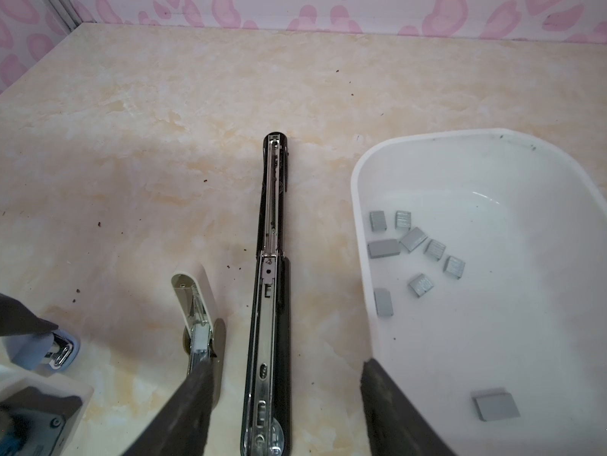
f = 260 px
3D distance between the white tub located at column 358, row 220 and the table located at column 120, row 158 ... 33.2 cm
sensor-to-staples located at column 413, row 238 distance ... 24.8 cm
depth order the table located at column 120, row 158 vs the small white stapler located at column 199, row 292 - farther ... the table
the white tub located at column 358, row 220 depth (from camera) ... 18.9 cm
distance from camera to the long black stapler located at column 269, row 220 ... 24.0 cm
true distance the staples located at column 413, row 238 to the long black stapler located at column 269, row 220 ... 13.7 cm
